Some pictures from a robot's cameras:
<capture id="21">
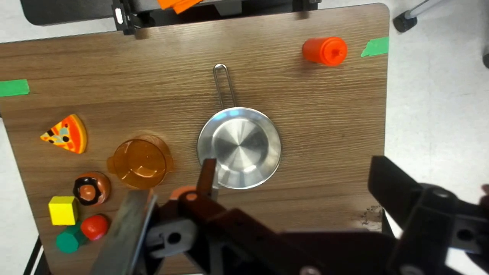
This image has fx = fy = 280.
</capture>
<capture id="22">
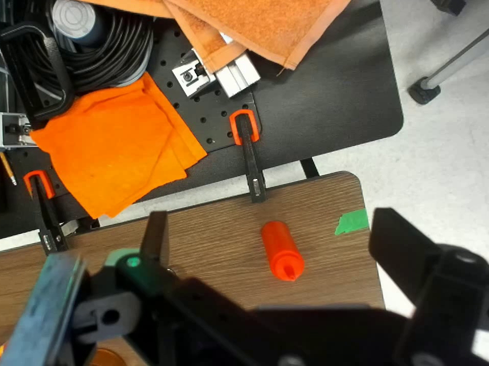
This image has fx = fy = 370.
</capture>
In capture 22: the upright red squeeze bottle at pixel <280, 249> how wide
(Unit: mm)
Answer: About 34 mm, judging by the image.
